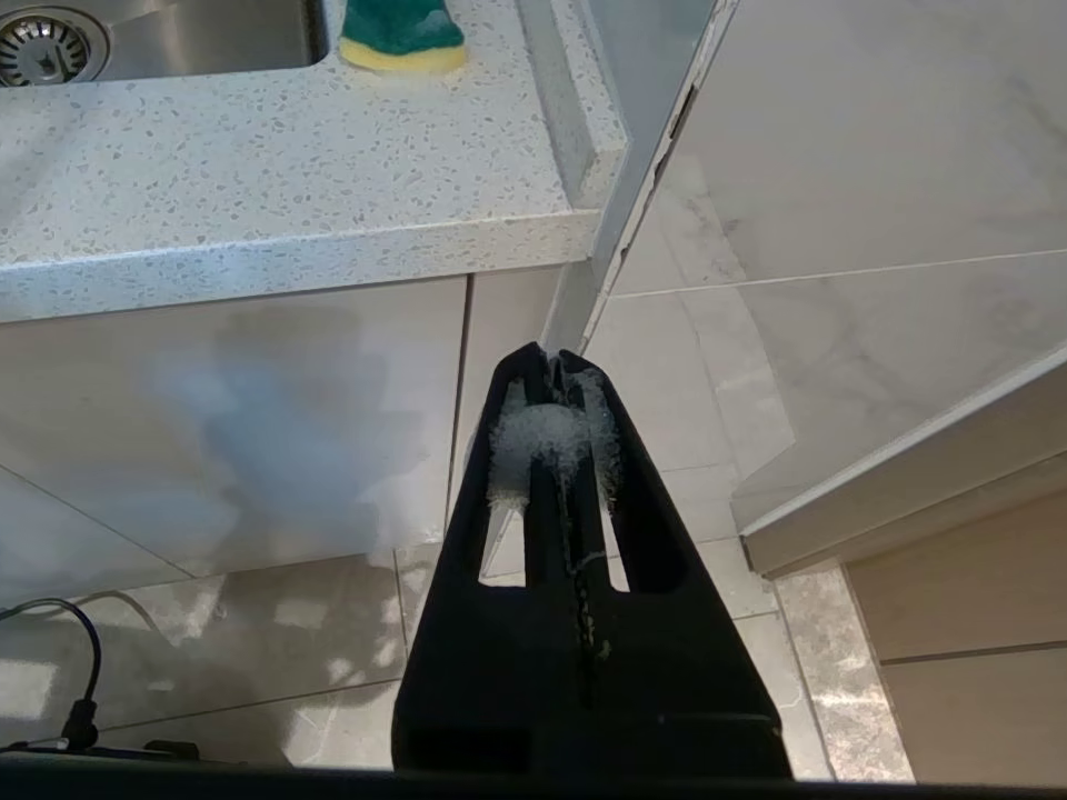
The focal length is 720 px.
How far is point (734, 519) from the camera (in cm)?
88.5
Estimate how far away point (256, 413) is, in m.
0.472
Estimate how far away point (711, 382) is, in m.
0.467
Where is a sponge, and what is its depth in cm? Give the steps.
Position in the image: (402, 37)
Endpoints: (340, 36), (462, 36)
Apparent size = 462 − 340 = 122 px
Actual size ≈ 5.4 cm
Distance = focal length × actual size ÷ apparent size = 720 × 5.4 ÷ 122 = 31.9 cm
